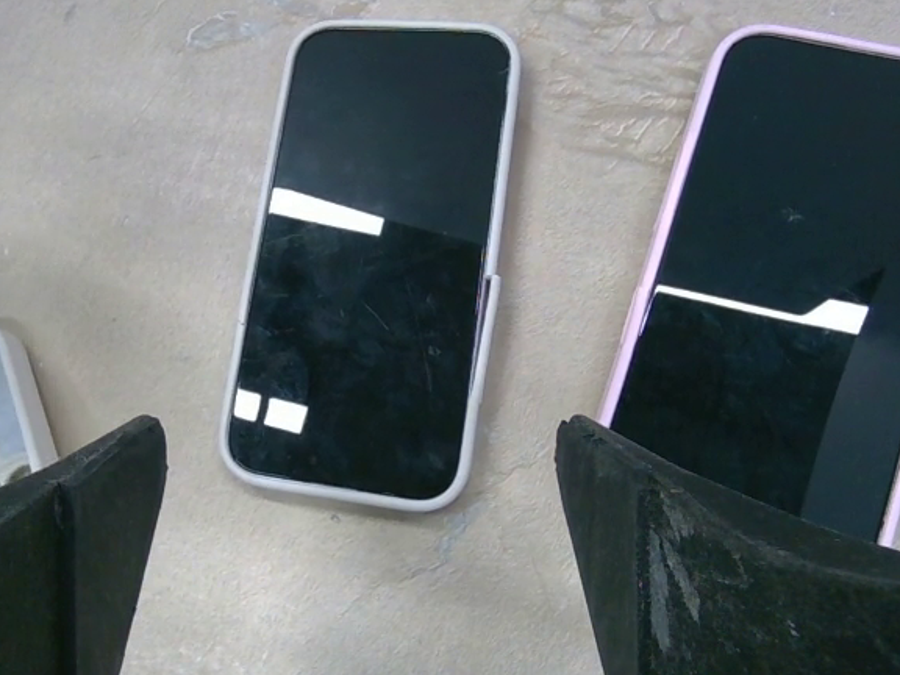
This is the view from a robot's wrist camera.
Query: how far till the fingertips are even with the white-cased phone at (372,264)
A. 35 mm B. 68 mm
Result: B. 68 mm
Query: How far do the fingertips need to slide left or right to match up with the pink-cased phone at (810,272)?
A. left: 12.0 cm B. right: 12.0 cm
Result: B. right: 12.0 cm
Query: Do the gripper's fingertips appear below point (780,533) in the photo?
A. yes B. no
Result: B. no
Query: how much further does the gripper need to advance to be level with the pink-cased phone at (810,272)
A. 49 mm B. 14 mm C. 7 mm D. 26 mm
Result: A. 49 mm
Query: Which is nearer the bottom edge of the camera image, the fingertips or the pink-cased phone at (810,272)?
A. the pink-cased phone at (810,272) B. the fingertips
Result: B. the fingertips
